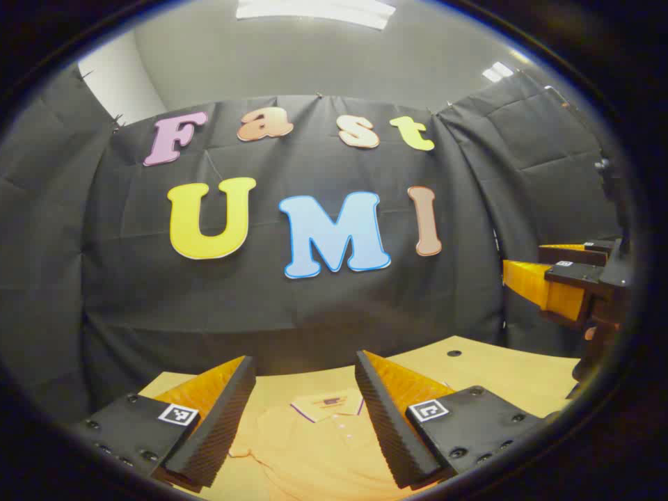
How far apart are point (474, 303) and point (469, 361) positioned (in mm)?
413

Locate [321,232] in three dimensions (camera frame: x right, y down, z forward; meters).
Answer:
(-0.043, -0.072, 0.755)

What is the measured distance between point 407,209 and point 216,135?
33.71 inches

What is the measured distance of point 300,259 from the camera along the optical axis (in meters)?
0.734

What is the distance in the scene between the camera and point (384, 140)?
86.1cm

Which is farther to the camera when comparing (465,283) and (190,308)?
(465,283)

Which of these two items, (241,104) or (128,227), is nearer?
(128,227)

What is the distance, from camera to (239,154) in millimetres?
731

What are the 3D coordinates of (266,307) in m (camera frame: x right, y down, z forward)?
(-0.221, 0.216, 0.695)

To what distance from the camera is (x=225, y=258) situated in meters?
0.685

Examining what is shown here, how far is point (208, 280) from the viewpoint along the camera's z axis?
2.178 feet

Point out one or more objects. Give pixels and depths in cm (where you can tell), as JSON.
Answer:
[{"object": "light orange polo shirt", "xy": [309, 445]}, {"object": "black cloth wall", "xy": [303, 305], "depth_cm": 71.8}, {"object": "wooden table", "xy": [483, 369]}]

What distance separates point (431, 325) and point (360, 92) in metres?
1.571

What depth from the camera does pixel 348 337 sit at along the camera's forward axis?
739 millimetres

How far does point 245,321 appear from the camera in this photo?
0.673 m

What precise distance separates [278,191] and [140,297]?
71.4cm

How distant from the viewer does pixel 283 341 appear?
0.690 m
